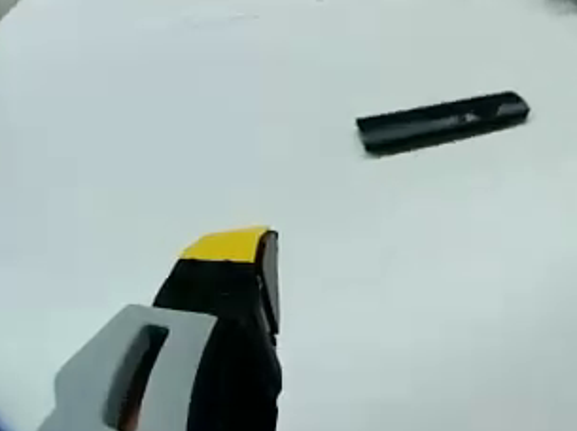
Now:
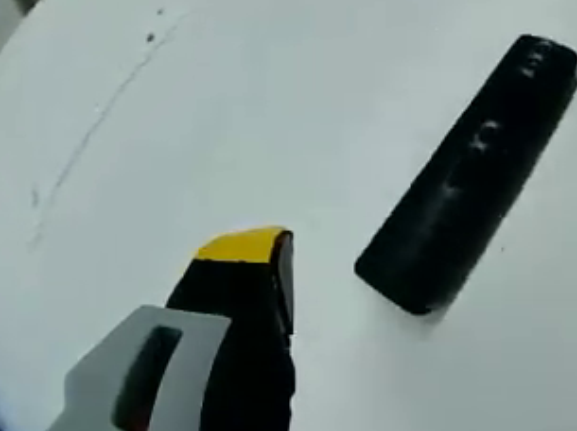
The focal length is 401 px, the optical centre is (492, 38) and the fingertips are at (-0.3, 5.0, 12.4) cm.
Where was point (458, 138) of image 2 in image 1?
[443, 108]
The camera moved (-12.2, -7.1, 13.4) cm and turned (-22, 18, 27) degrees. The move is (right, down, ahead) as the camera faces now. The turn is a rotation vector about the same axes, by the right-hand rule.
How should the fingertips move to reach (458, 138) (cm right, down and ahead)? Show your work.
Match in image 1: (443, 108)
Lens distortion: small
Without the rotation = (443, 108) rotated by (22, -18, -27) degrees = (313, 4)
Disparity in x = 313 - 458 = -145 px
Pixels from centre = 313 - 492 = -179 px
Depth = (focal length · move right - pixels from centre · move ahead) / disparity = (401 · (-12.2) - (-179) · 13.4) / (-145) = (-4892.2 - (-2398.6)) / (-145) = -2493.6 / (-145) = 17.2 cm
Right of the camera = (x - centre x) · depth / focal length = (458 - 492) · 17.2 / 401 = -1.5 cm
Down from the camera = (y - centre y) · depth / focal length = (138 - 38) · 17.2 / 401 = 4.3 cm
From the fingertips = (right, down, depth) - fingertips = (-1.5, 4.3, 17.2) - (-0.3, 5.0, 12.4) = (-1.2, -0.7, 4.8) cm
Would closing now pinch that exact spot? no
